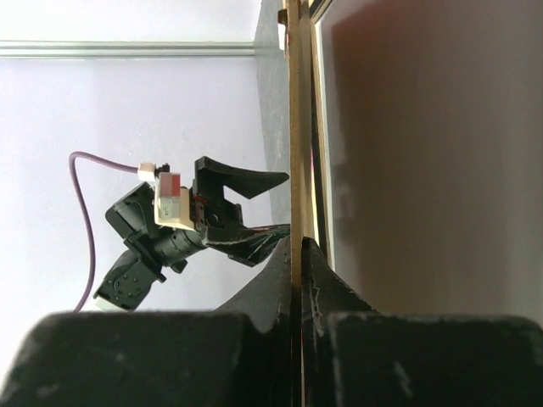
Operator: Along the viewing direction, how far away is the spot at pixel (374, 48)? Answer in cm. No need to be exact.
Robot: I'd say 28 centimetres.
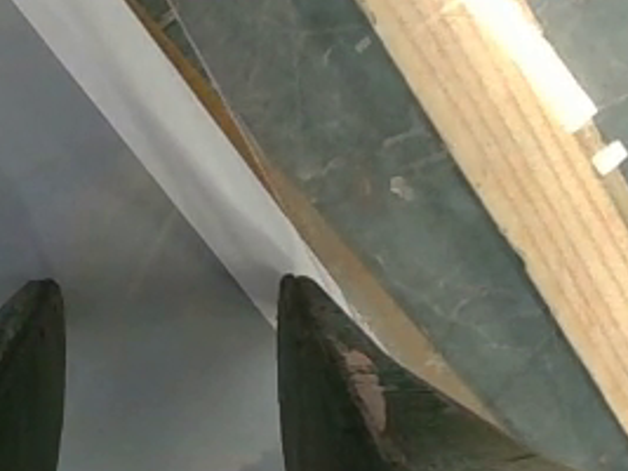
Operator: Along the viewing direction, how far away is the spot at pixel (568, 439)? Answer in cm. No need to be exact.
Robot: I'd say 18 centimetres.
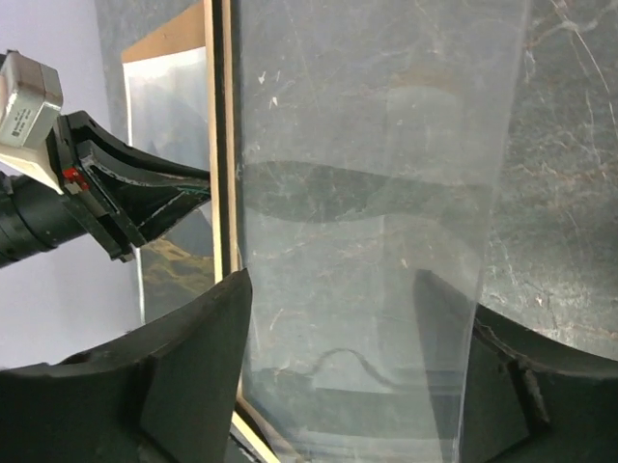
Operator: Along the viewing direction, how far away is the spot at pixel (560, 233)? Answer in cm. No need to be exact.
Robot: I'd say 16 centimetres.
